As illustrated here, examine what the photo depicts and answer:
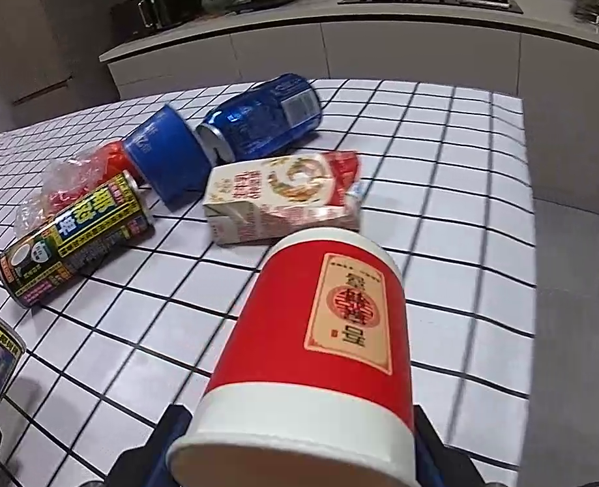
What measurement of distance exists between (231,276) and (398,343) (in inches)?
6.86

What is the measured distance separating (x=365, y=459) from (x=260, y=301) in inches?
2.15

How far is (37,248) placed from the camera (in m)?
0.26

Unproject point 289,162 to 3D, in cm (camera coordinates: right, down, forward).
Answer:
(-0.7, -6.0, 29.0)

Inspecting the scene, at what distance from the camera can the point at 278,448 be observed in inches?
2.56

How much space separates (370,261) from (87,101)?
96.99 inches

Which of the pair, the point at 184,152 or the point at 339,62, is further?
the point at 339,62

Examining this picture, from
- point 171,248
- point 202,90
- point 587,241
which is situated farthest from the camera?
point 587,241

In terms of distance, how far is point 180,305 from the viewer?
247 mm

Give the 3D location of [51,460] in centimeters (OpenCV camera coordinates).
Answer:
(-14.5, 11.9, 17.2)

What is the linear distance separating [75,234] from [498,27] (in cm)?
151.3

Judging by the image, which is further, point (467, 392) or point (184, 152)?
point (184, 152)

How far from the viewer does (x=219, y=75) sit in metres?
1.82

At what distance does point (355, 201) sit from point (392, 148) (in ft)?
0.39

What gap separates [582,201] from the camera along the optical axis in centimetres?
144.7

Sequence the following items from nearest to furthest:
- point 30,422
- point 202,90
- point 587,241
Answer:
1. point 30,422
2. point 202,90
3. point 587,241

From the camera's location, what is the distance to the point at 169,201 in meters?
0.32

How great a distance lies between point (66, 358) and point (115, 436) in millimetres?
81

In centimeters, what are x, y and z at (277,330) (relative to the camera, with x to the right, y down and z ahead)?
(-0.5, 2.1, 9.3)

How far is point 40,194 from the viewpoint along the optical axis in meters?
0.32

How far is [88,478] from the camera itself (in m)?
0.16

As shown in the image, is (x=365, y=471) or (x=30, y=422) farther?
(x=30, y=422)

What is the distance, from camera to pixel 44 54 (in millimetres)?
1799
